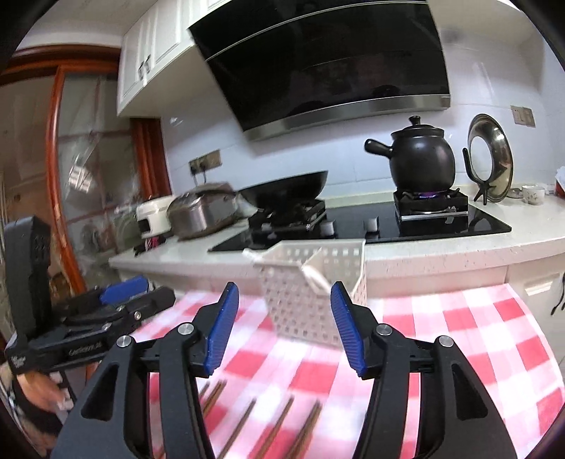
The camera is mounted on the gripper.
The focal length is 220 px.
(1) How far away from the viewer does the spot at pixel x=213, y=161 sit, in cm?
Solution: 114.1 centimetres
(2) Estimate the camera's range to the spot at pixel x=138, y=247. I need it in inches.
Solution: 32.6 inches
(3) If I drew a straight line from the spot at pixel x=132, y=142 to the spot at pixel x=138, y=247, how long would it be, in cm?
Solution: 88.0 centimetres
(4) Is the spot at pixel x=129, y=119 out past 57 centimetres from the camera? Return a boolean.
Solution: true
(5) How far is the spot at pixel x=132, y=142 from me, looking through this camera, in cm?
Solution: 116.1 centimetres
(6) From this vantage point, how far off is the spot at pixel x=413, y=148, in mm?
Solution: 465 millimetres
